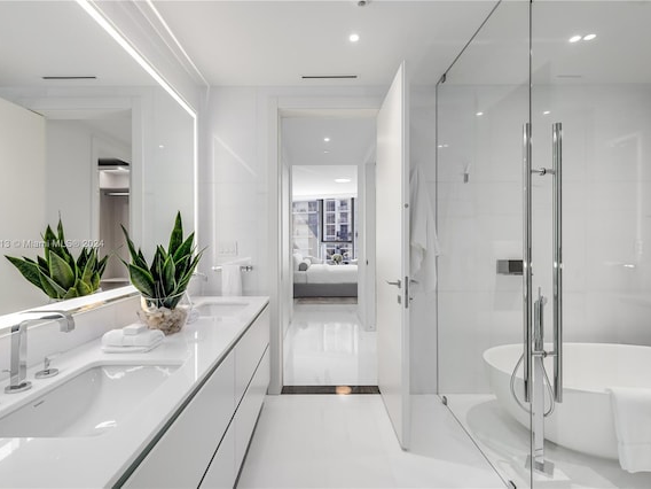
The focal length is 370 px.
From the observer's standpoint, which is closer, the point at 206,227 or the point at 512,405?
the point at 512,405

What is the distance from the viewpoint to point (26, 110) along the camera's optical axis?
46.4 inches

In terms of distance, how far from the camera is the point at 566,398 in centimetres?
142

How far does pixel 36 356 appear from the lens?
4.12 ft

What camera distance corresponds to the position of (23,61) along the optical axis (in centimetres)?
117

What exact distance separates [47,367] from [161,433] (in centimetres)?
58

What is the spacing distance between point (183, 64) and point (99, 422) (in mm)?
2140

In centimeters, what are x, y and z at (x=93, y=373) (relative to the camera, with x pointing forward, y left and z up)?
(124, 78, -43)

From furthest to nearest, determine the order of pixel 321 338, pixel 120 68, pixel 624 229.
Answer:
pixel 321 338 > pixel 120 68 > pixel 624 229

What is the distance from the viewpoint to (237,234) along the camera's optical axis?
2785 millimetres

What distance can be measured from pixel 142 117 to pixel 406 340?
185cm

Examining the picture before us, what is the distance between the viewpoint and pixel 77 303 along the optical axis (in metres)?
1.45

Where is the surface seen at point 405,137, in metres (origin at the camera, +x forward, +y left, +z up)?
(2.00, -0.43, 0.58)

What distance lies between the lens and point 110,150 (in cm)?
163

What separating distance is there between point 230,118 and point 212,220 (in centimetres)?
79

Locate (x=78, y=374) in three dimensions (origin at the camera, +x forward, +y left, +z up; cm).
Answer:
(118, 79, -42)

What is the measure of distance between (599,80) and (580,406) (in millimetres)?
1145

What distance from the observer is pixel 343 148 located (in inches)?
182

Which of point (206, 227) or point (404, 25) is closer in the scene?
point (404, 25)

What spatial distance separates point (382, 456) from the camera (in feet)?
6.60

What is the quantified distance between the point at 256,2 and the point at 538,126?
56.6 inches

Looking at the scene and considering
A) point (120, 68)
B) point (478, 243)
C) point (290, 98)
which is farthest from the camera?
point (290, 98)

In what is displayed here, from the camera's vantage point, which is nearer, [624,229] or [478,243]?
[624,229]
